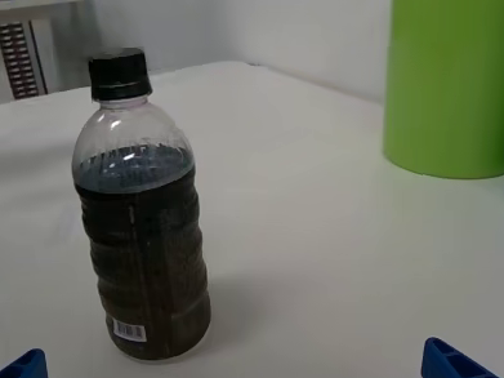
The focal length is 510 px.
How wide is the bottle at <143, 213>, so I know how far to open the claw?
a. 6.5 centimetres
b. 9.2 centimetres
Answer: a
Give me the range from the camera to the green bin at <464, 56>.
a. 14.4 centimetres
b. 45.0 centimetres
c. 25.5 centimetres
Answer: b
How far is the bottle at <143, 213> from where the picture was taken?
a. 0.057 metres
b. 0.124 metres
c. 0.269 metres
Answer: c
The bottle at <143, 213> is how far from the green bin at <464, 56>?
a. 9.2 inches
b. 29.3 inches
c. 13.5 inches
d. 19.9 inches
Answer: c
